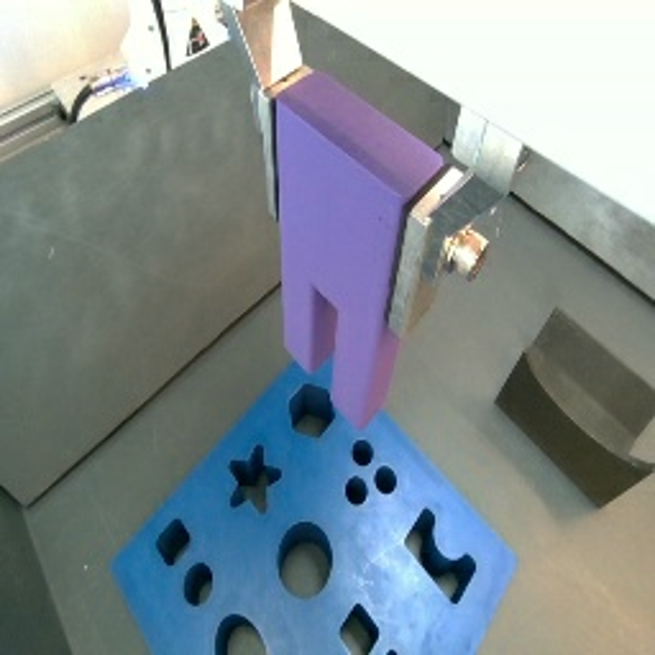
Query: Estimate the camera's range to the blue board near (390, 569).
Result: 0.31 m or so.
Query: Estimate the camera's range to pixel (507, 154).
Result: 0.09 m or so.
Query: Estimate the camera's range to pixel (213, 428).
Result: 0.42 m or so.
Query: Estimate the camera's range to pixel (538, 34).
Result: 0.06 m or so.
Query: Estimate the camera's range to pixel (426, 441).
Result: 0.41 m or so.
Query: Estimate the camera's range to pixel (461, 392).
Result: 0.44 m or so.
